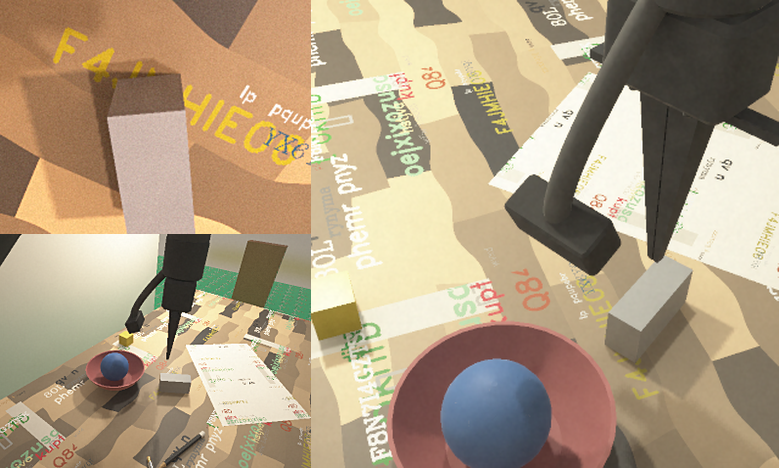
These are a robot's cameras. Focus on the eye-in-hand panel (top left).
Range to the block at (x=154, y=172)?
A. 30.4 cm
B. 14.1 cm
B
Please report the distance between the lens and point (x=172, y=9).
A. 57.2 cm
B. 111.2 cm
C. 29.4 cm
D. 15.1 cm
D
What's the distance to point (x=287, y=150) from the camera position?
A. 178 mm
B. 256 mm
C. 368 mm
A
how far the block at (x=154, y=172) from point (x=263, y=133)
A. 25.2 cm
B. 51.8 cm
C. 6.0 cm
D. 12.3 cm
C
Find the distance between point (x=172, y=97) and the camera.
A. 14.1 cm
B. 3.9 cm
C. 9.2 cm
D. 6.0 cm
A
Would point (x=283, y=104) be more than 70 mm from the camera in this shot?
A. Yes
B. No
A
